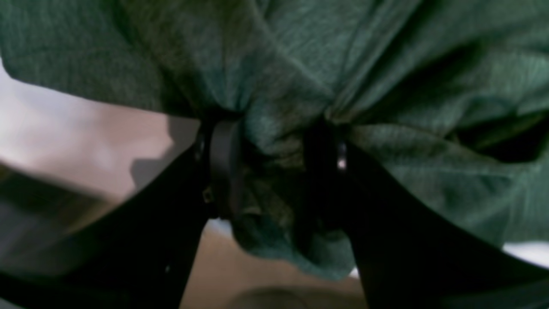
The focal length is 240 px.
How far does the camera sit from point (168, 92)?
0.10m

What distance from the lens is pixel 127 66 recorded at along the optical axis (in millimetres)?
91

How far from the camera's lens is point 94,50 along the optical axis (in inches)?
3.47

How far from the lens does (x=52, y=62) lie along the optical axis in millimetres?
89

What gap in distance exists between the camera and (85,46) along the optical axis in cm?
8.7

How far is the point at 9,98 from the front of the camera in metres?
0.10

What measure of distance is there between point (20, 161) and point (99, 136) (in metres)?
0.04

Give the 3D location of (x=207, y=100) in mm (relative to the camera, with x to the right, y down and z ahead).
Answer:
(-27, -22, 93)

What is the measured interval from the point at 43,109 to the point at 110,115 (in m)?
0.03

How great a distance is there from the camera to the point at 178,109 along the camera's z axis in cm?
10.0

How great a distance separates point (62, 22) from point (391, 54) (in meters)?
0.12

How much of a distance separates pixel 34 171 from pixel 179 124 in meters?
0.08

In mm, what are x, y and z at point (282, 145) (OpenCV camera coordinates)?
(3, -4, 101)

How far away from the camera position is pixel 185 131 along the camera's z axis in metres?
0.11

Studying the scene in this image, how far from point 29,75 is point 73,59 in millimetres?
20

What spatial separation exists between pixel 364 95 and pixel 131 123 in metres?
0.11

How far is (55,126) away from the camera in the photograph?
0.356 ft

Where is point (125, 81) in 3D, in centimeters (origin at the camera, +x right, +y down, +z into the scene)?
(-6.0, -2.9, 9.3)
